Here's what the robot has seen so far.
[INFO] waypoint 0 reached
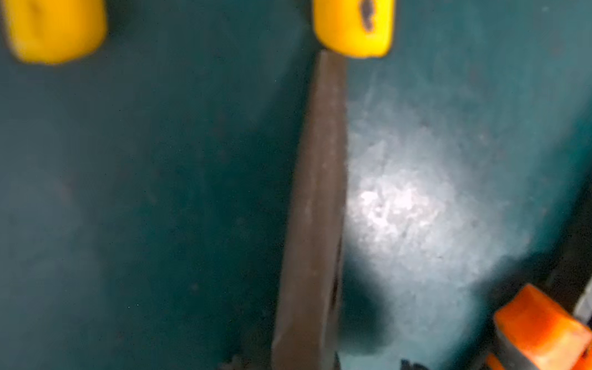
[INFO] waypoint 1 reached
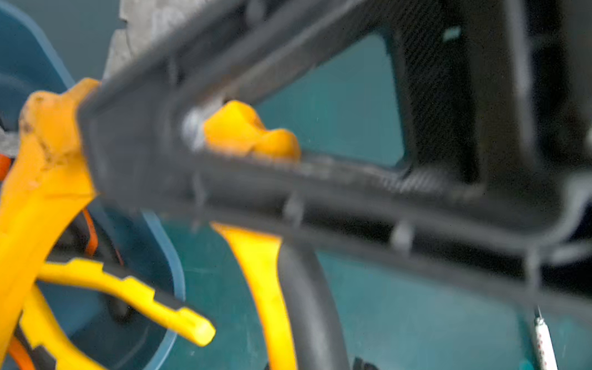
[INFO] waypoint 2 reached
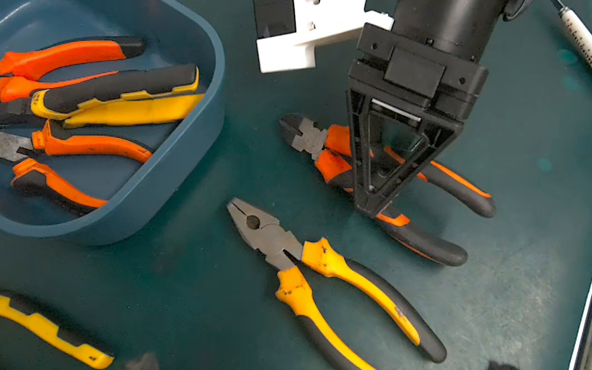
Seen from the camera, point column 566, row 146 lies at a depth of 28.8 cm.
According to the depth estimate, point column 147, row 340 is 24.3 cm from the camera.
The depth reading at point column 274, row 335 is 24.3 cm.
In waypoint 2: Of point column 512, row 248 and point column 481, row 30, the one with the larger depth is point column 512, row 248.
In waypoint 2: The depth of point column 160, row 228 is 27.0 cm.
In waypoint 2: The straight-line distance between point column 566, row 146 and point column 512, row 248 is 10.1 cm.
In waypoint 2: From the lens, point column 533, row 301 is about 24.5 cm away.
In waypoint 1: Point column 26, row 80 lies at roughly 28.2 cm from the camera.
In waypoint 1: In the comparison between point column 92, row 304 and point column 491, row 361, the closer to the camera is point column 92, row 304.
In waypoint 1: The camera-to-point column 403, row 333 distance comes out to 30.4 cm.
